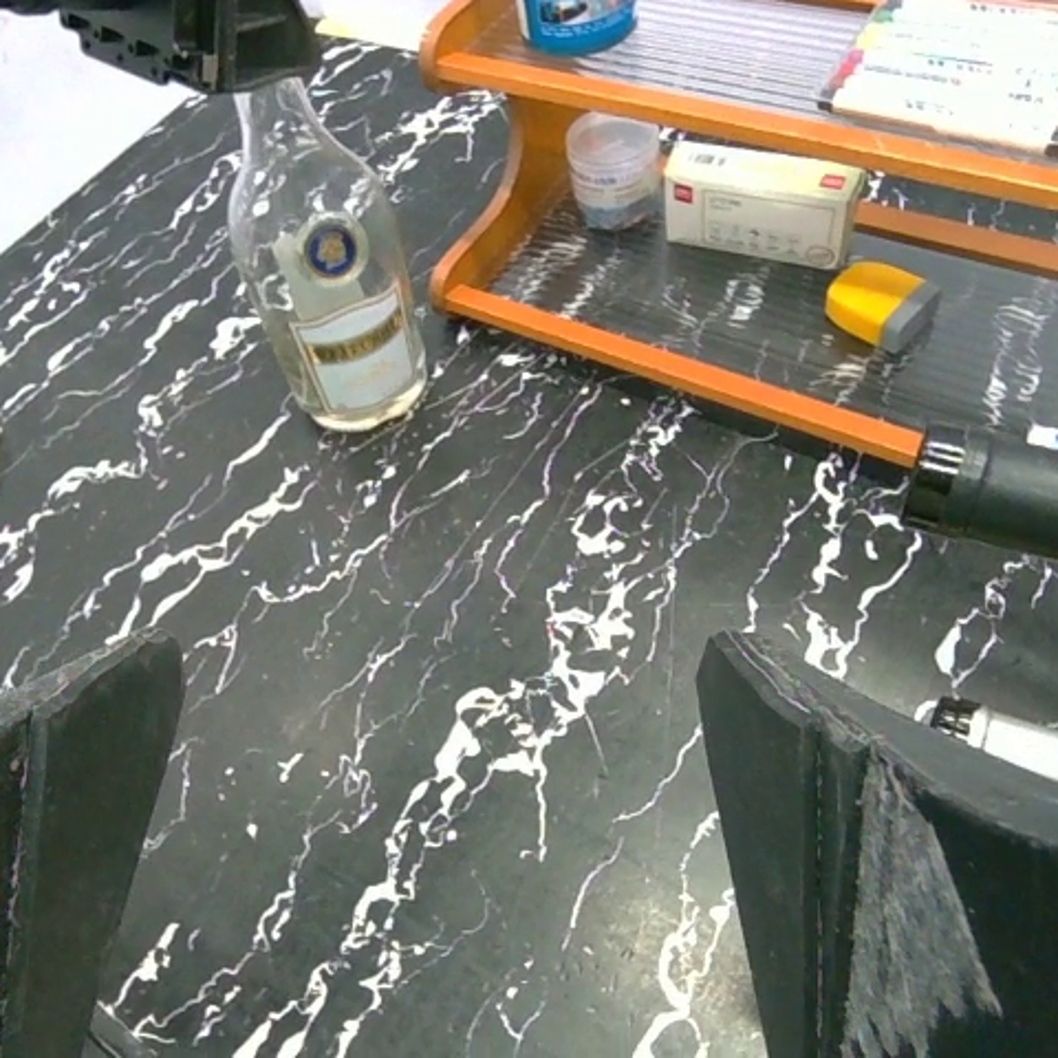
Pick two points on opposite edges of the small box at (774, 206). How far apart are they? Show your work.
Actual size ≈ 11.2 cm
Opposite edges: (663, 186), (852, 220)
Size in pixels = √((852 - 663)² + (220 - 186)²) = 192 px
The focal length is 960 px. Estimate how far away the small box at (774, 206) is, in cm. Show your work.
Distance from the camera = focal length × actual size / size in pixels = 960 × 11.2 / 192 = 56.0 cm
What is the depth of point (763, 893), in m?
0.118
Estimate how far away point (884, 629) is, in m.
0.462
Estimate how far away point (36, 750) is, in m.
0.102
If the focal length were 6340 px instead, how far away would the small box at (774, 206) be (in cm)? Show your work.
Distance from the camera = focal length × actual size / size in pixels = 6340 × 11.2 / 192 = 369.8 cm
